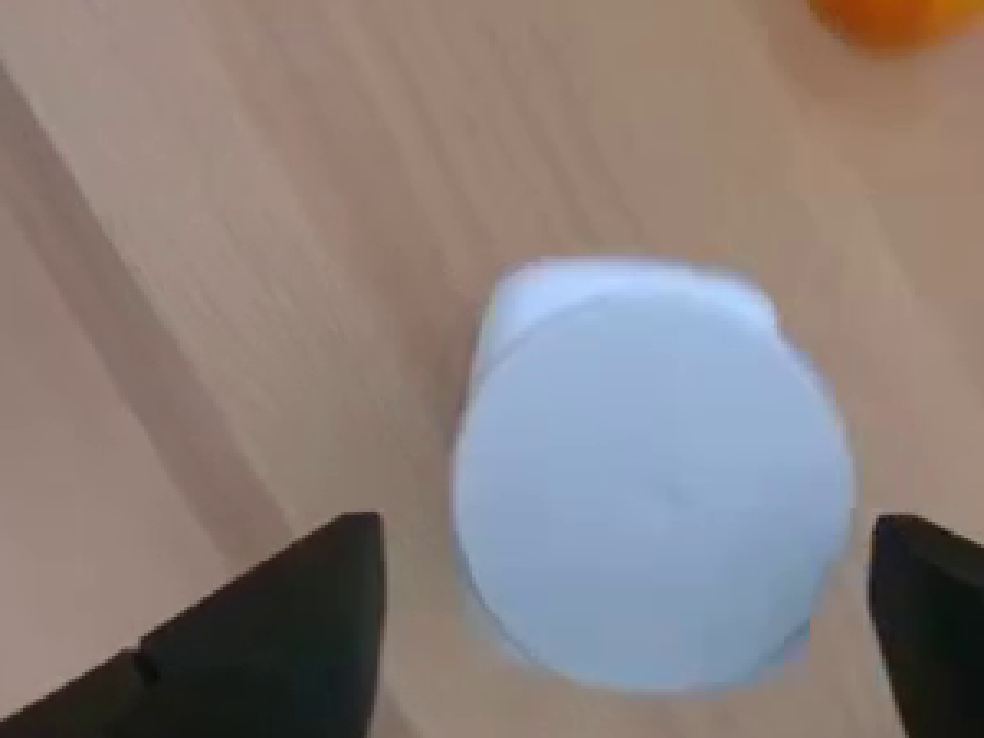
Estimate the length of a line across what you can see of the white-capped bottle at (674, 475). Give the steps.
True size ≈ 3.7 cm
Edge pixels: (454, 475), (854, 475)
Apparent size = 854 - 454 = 400 px
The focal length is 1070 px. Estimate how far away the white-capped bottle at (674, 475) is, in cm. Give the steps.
Distance = focal length * true size / apparent size = 1070 * 3.7 / 400 = 9.9 cm
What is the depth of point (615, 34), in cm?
18.6
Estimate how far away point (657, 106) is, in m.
0.19
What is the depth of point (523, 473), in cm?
9.9
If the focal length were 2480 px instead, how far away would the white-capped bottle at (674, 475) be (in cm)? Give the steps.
Distance = focal length * true size / apparent size = 2480 * 3.7 / 400 = 22.9 cm
